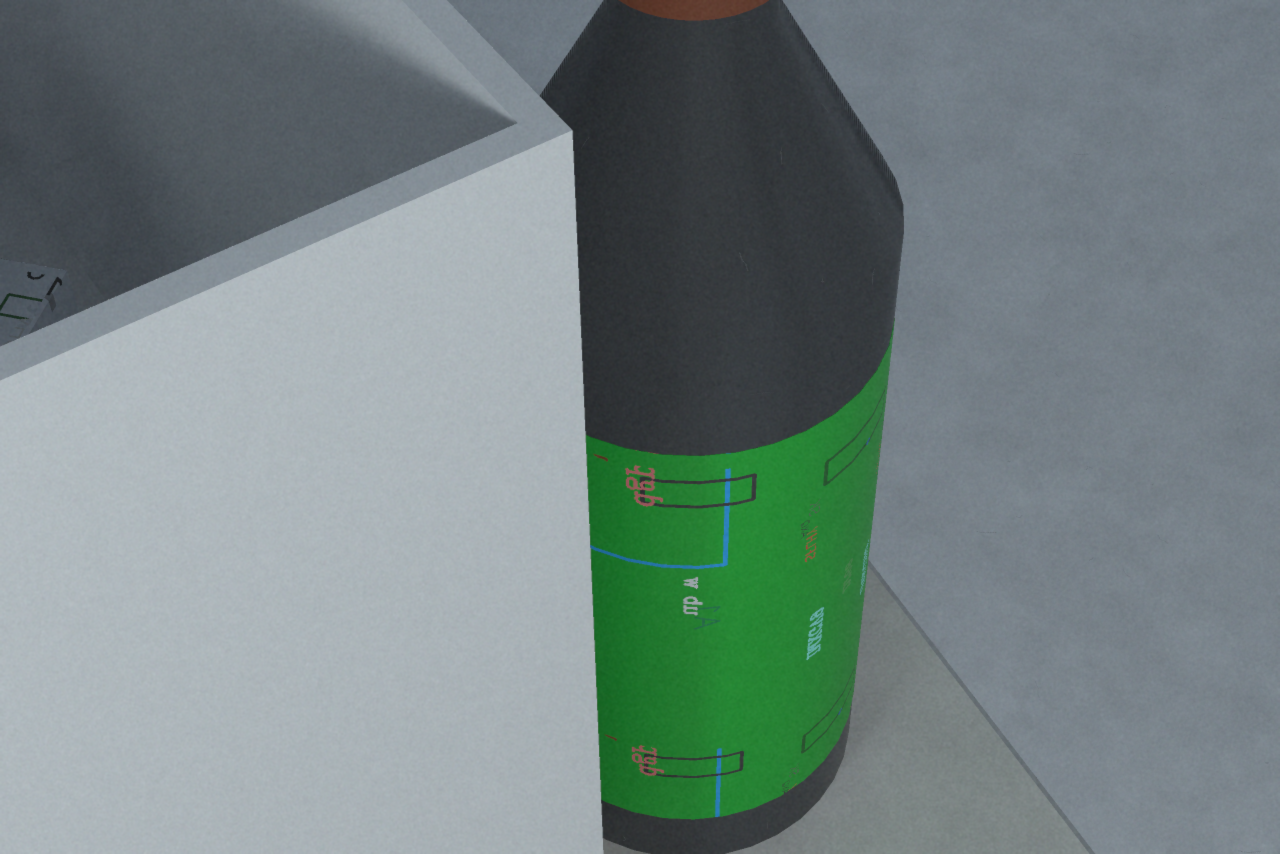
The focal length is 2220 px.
Tell me the distance between the point at (x=756, y=454) and the point at (x=760, y=103). In millimetres, please. Digits only.
=> 60
Depth comparison between the point at (x=760, y=103) and the point at (x=1269, y=94): which is farther?
=> point at (x=1269, y=94)
From where this photo was taken, how far away is the point at (x=1258, y=483) in millimetres? Digits only.
=> 1536
How far is the point at (x=873, y=414) from where the picture was taken in millimetres? Digits only.
=> 377
